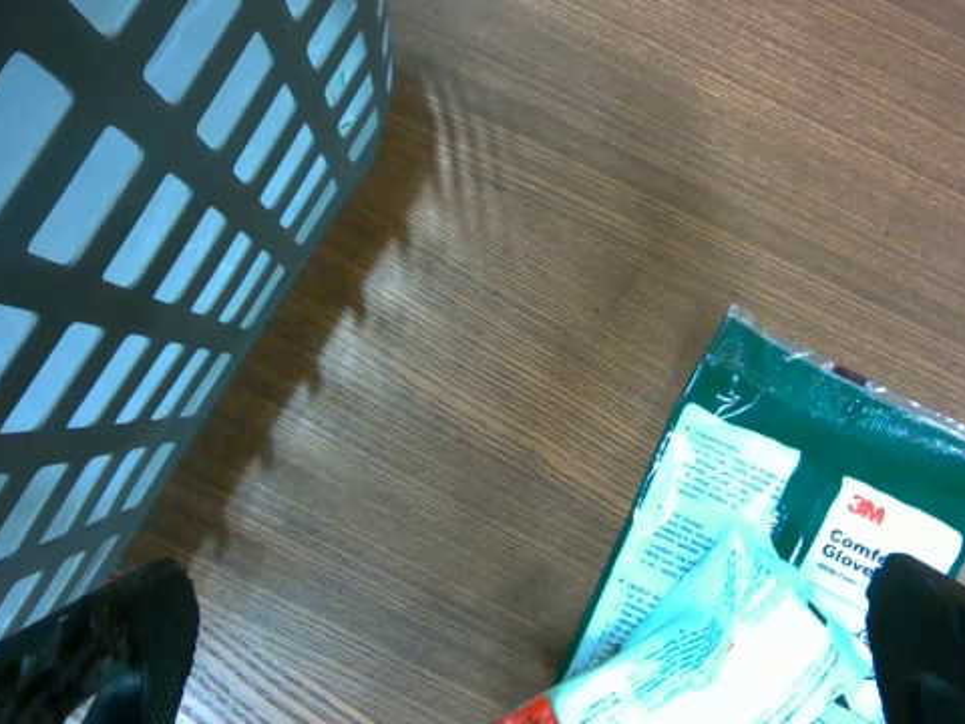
From where the fingers are now, what move reaches the grey lattice basket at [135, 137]? Give all three directions. Measure in cm. Round it.
7 centimeters to the left / 6 centimeters up / 6 centimeters forward
